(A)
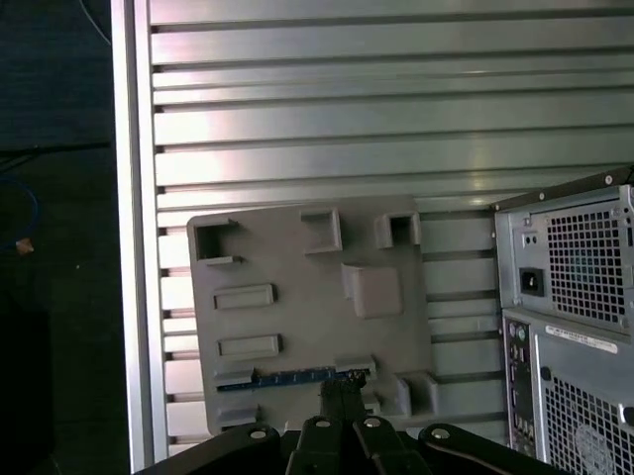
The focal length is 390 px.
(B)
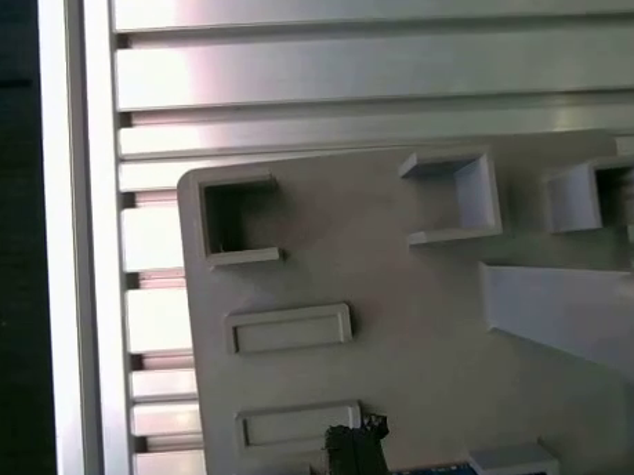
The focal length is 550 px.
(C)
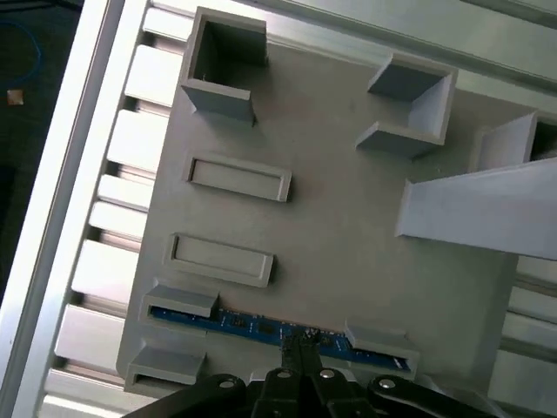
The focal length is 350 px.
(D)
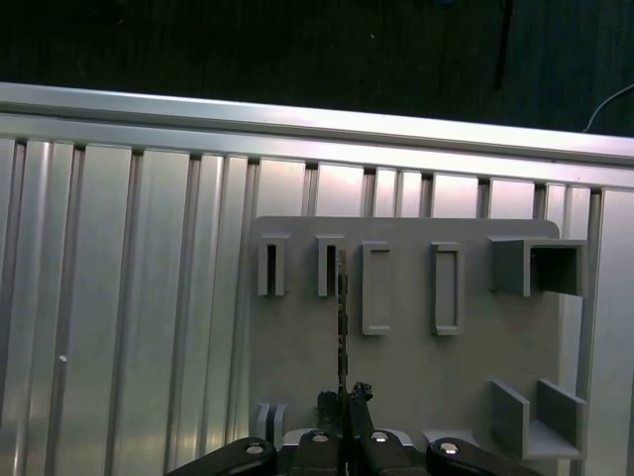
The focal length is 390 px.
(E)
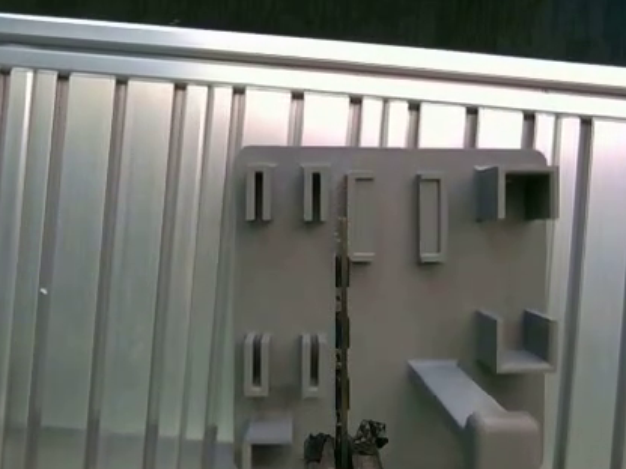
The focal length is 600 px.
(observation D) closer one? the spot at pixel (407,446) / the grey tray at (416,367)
the spot at pixel (407,446)
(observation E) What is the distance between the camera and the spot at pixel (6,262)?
39.3cm
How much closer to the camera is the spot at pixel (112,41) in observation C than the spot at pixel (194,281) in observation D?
6.1cm
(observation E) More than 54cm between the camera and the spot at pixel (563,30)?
yes
